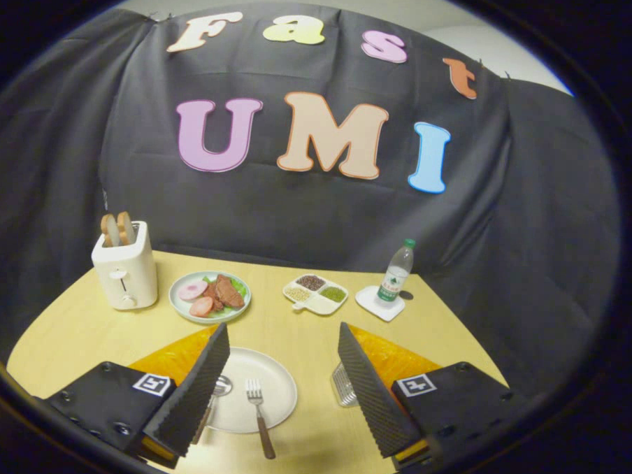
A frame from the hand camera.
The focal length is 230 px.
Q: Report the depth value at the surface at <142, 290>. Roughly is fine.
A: 38 centimeters
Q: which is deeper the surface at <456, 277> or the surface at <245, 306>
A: The surface at <456, 277>
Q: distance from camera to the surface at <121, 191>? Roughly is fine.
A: 65 centimeters
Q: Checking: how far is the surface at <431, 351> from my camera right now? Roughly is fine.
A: 45 centimeters
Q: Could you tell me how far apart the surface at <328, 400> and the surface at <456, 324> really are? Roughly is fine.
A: 49 centimeters
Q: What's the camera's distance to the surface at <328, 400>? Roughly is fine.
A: 30 centimeters
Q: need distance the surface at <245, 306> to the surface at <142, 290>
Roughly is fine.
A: 24 centimeters
